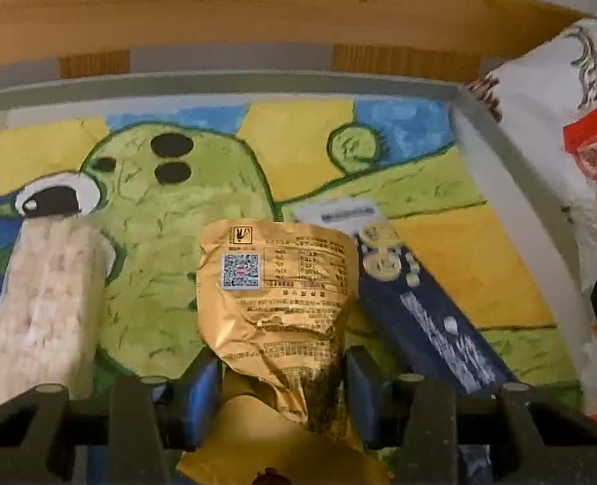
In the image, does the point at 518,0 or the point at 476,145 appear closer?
the point at 476,145

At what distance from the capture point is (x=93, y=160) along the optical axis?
9.86 inches

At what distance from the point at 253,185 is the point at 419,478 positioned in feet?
0.663

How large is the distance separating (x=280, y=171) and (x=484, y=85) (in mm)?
147

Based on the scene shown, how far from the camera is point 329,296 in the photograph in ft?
0.504

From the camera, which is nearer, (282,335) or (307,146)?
(282,335)

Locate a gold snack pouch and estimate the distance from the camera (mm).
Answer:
[276,305], 150 mm

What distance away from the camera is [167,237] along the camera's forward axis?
222 millimetres

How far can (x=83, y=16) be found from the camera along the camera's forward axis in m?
0.245

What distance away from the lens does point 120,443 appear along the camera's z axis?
0.236ft

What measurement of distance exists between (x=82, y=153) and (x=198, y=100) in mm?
76

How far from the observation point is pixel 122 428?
7.7cm

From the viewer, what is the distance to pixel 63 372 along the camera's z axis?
142mm

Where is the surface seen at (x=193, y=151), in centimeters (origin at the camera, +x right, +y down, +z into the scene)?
(-5.9, -5.1, 26.1)

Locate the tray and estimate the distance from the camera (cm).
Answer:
[493,130], 26.5 cm

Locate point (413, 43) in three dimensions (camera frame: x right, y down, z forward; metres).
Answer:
(0.081, -0.139, 0.310)

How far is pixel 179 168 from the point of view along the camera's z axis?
0.253 m

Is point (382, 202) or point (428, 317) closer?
point (428, 317)

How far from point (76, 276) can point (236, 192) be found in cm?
10.0
